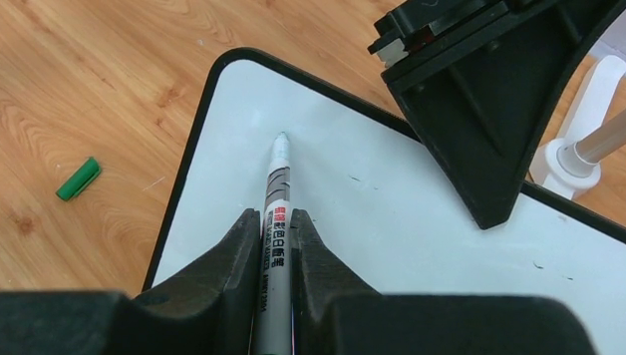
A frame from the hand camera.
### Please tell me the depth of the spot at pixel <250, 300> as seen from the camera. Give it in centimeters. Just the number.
10.6

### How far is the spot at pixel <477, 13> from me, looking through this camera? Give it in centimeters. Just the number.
14.2

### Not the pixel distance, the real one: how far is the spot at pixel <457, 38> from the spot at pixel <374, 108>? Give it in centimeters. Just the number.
5.4

